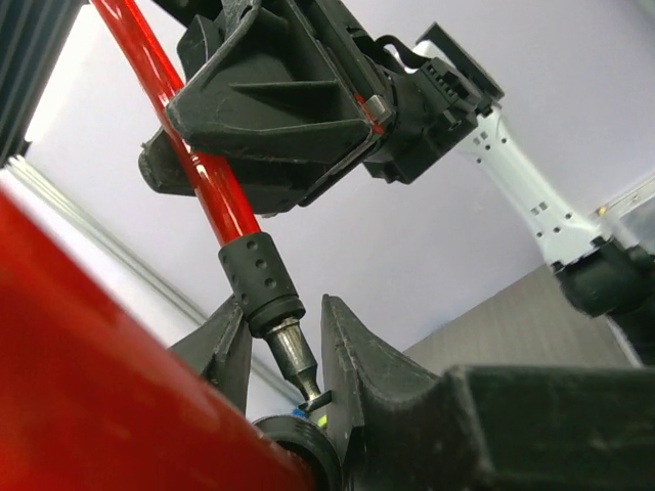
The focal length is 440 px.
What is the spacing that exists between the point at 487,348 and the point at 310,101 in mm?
697

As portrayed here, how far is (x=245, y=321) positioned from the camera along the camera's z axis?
120mm

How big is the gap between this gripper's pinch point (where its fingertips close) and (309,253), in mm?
791

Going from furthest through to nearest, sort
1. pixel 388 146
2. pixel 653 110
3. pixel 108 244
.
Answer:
pixel 108 244
pixel 653 110
pixel 388 146

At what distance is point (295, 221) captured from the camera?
2.983 feet

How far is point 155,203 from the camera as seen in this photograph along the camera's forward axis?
961mm

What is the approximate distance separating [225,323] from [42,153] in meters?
1.081

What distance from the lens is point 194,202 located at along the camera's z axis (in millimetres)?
937

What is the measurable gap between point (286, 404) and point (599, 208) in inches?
32.07

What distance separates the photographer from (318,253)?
93.4cm

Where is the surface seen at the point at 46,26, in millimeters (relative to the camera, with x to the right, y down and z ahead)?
(-1645, -1286, 2447)

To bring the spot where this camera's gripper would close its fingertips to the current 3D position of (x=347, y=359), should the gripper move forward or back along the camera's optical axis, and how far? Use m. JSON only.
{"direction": "back", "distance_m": 0.058}

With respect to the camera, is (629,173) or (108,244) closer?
(629,173)

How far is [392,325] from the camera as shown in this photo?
979 mm

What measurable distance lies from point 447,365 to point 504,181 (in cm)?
41.1

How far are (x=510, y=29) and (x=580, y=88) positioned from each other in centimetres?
14.3

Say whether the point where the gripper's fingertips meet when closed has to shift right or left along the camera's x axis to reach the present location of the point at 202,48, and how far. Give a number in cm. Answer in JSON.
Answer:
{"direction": "left", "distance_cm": 4.2}

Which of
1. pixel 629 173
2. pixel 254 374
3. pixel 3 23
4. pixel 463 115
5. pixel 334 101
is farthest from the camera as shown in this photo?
pixel 3 23

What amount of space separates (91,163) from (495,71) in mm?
828

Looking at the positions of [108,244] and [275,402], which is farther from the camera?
[275,402]

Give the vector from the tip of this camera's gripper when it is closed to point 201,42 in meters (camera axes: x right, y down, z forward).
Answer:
(-0.043, -0.111, 0.049)

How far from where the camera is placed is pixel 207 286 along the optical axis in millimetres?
1041

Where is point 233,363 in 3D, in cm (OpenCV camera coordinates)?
(-2.3, 2.9, 10.6)

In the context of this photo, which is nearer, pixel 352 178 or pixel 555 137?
pixel 555 137

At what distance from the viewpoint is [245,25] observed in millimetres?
155

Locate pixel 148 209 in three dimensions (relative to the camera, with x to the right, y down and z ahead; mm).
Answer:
(-405, -82, 973)

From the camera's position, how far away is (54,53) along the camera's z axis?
2.670 meters
